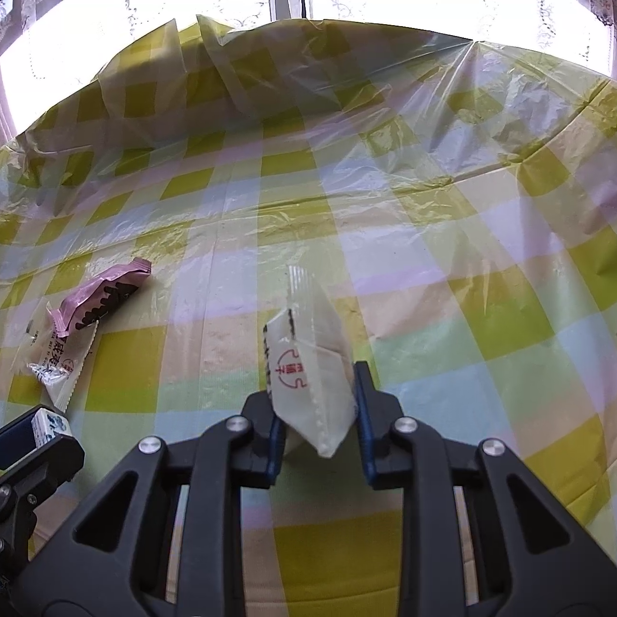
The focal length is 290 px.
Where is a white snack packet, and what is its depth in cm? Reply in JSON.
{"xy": [307, 350], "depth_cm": 8.6}
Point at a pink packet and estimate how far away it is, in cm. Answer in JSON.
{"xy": [107, 290], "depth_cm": 15.1}
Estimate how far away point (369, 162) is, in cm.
25.9
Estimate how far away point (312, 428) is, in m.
0.076
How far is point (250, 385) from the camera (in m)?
0.131
